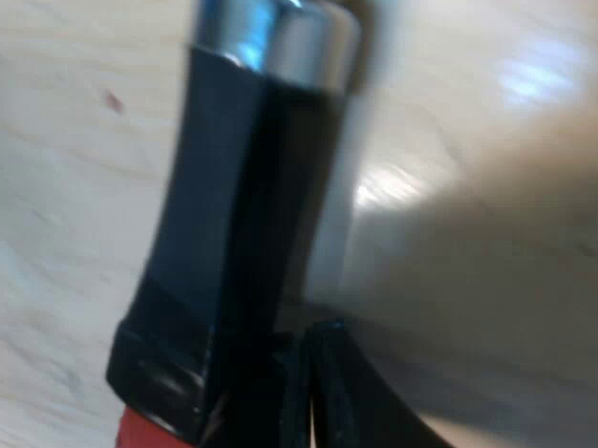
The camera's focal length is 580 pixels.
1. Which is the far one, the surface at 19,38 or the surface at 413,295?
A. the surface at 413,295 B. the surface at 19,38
B.
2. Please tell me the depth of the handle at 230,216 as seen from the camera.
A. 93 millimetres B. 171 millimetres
A.
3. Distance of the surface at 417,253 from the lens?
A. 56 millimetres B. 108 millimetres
B.
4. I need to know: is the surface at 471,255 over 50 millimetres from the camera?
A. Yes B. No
A.
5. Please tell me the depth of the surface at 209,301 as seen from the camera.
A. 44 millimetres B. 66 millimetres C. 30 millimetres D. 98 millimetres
D.
